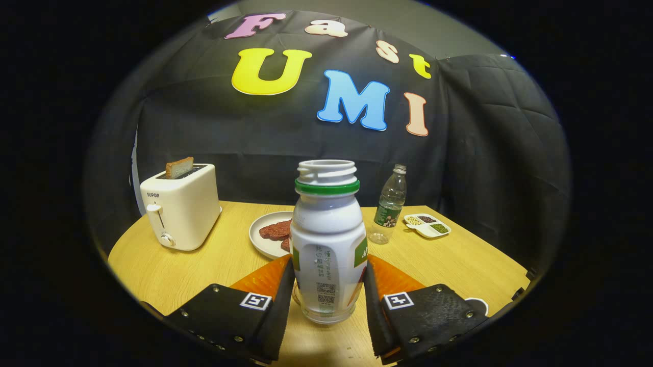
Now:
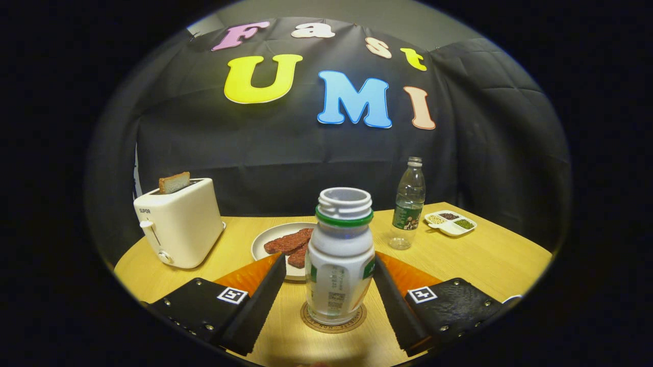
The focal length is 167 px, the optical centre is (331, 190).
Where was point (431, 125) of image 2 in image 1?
[424, 132]
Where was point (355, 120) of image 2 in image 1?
[352, 120]
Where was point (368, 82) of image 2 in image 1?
[370, 85]
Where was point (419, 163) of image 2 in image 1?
[403, 171]
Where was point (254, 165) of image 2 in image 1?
[253, 155]
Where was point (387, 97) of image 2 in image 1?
[387, 101]
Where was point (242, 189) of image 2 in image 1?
[238, 176]
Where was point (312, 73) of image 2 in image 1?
[318, 71]
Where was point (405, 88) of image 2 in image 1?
[405, 94]
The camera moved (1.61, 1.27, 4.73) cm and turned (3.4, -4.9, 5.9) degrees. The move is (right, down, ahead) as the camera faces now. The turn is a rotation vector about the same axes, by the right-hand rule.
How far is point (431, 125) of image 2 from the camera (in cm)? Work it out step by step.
Same point in image 1: (424, 132)
Lens distortion: too large to triangulate
Estimated depth: about 72.6 cm
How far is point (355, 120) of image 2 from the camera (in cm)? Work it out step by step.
Same point in image 1: (352, 120)
Lens distortion: too large to triangulate
Estimated depth: about 61.0 cm
